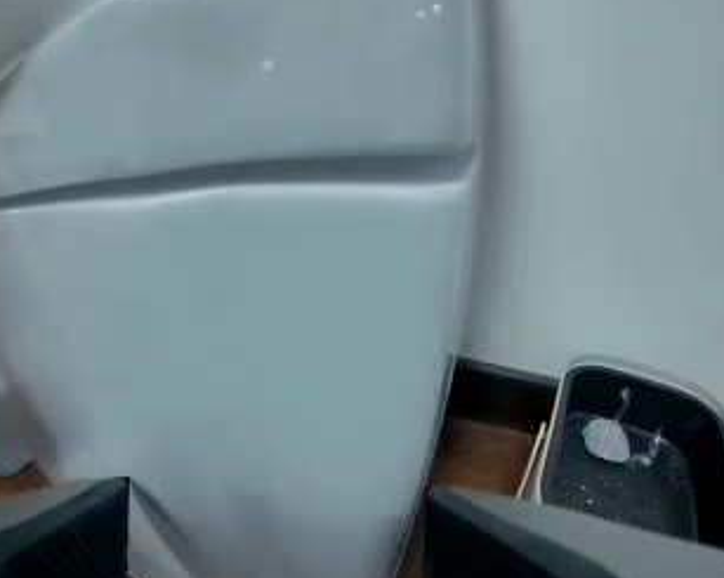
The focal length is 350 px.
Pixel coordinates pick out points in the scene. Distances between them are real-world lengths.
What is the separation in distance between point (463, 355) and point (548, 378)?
107mm

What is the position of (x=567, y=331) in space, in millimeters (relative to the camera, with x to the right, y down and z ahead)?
(232, 44, 388)

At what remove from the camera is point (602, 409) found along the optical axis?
309 millimetres

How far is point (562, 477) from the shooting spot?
257 mm

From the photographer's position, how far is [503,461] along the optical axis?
41.4 centimetres

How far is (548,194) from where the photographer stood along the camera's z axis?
34.2cm

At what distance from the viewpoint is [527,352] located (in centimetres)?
41.8

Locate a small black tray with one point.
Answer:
[635,456]

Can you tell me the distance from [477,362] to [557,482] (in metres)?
0.20

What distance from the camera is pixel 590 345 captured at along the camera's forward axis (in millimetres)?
382

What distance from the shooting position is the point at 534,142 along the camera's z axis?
12.85 inches

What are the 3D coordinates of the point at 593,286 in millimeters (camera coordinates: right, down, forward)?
(245, -5, 360)

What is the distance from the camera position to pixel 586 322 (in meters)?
0.38

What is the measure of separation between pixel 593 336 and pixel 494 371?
0.12 m
